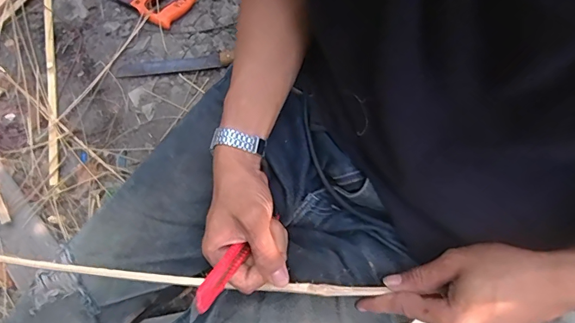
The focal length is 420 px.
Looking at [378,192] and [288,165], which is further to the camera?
[288,165]

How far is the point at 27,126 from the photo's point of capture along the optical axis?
29.77 inches

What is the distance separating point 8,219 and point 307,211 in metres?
0.561

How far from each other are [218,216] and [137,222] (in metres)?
0.127

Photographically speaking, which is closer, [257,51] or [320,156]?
[257,51]

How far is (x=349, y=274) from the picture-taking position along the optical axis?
1.452 ft

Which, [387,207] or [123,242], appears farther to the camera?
[123,242]

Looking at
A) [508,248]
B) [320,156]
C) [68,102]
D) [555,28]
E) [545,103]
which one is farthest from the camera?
[68,102]

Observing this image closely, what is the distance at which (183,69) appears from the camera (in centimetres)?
83.2

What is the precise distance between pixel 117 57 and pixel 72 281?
0.526 metres

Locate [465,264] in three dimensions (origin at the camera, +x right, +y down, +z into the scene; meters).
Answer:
(0.146, 0.085, 0.391)

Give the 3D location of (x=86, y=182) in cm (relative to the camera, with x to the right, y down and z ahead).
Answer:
(-39.3, 4.2, 76.4)

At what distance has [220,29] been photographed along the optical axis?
86.2 cm

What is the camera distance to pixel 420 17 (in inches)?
11.73

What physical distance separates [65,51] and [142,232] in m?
0.565

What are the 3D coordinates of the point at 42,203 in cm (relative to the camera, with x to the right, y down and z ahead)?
(-46.8, 8.1, 73.5)

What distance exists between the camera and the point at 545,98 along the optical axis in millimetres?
313

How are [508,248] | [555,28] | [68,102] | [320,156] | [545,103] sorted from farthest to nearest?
[68,102] > [320,156] > [508,248] > [545,103] > [555,28]

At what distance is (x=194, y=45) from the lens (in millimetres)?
848

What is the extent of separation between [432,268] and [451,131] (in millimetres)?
124

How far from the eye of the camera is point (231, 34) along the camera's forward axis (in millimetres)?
857

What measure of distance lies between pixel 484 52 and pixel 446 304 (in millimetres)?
209

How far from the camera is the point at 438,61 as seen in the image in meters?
0.325
